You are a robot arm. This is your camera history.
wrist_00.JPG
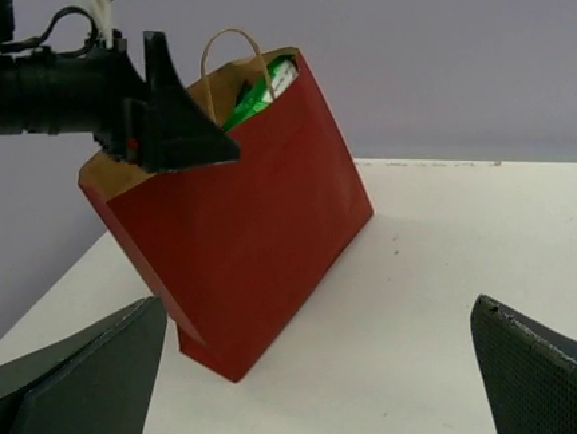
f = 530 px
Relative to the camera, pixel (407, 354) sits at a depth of 56 cm.
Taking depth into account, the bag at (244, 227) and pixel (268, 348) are 16 cm apart.
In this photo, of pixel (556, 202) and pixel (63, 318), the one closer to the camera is pixel (556, 202).
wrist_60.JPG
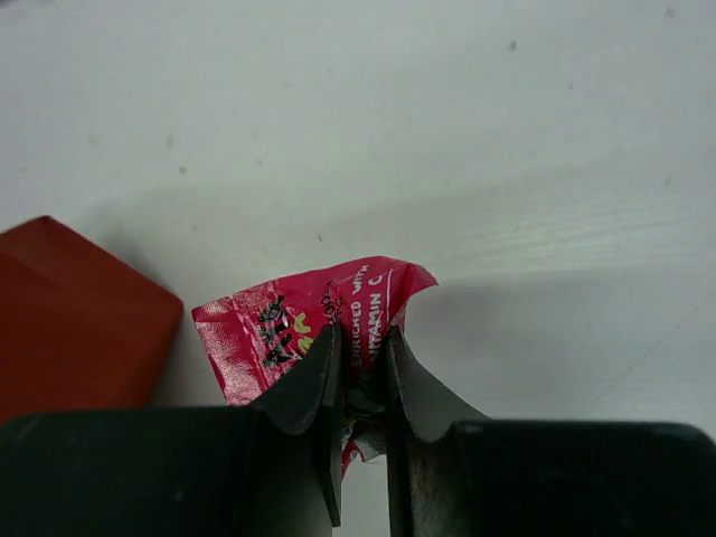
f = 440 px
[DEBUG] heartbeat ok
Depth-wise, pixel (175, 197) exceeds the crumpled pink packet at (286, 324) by 18 cm.
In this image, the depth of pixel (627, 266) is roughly 22 cm.
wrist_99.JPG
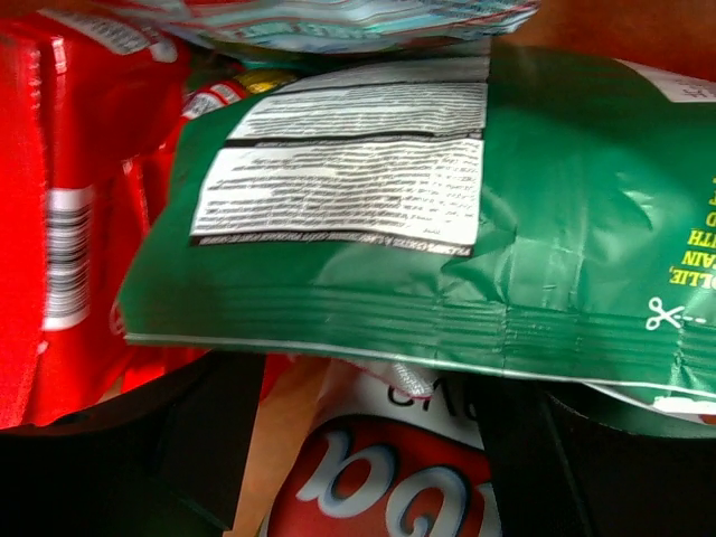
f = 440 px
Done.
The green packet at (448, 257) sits 8 cm from the camera.
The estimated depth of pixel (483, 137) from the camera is 9 cm.
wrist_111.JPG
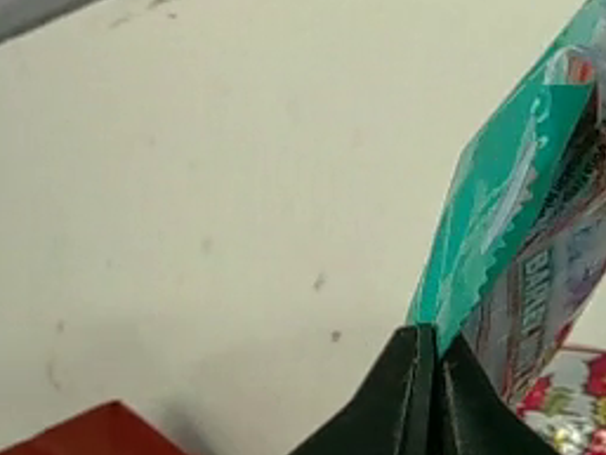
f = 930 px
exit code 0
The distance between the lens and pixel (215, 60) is 50 cm.
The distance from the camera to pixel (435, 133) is 39 cm.
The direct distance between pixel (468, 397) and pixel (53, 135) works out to 57 cm.
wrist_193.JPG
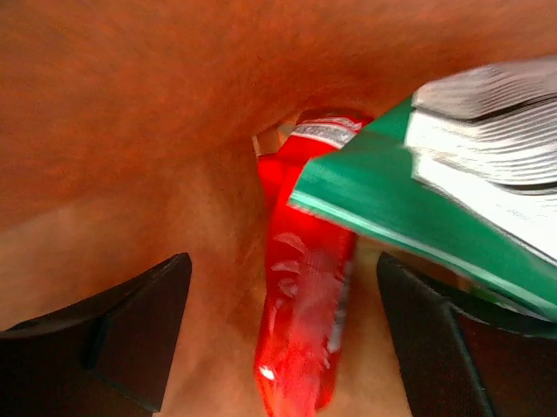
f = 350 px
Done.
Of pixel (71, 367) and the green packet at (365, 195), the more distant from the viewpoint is the green packet at (365, 195).
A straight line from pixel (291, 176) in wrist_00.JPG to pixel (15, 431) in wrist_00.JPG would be 52 cm long.
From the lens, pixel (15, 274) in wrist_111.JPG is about 67 cm away.
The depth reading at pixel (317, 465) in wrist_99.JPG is 13 cm.
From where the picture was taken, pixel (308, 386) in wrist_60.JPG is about 9 cm away.
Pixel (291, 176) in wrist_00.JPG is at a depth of 59 cm.
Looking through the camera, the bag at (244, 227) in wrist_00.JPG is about 57 cm away.
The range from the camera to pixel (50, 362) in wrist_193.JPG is 6 cm.
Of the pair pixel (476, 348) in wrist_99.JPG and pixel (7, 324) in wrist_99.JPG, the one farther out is pixel (7, 324) in wrist_99.JPG.
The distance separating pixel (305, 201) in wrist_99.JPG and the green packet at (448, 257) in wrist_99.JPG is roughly 3 cm.
